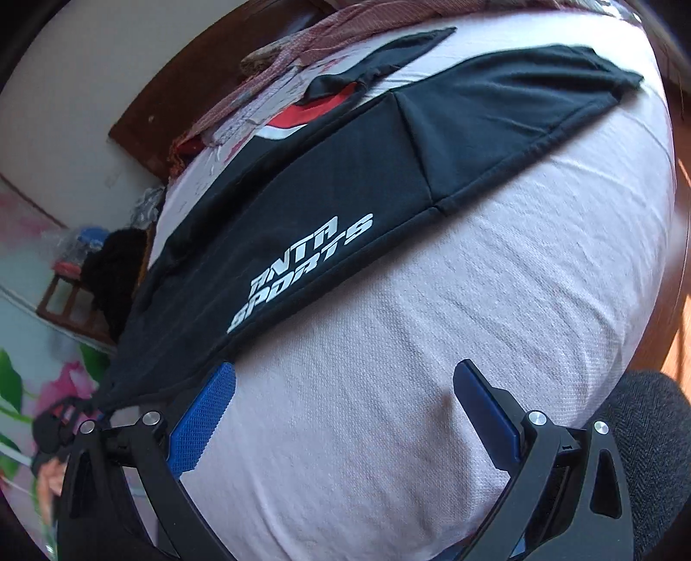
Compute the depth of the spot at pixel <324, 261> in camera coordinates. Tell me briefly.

Its depth is about 19.0cm.

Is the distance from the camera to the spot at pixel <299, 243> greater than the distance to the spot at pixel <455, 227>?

yes

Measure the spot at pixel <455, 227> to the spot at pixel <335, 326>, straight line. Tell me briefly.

10.3cm

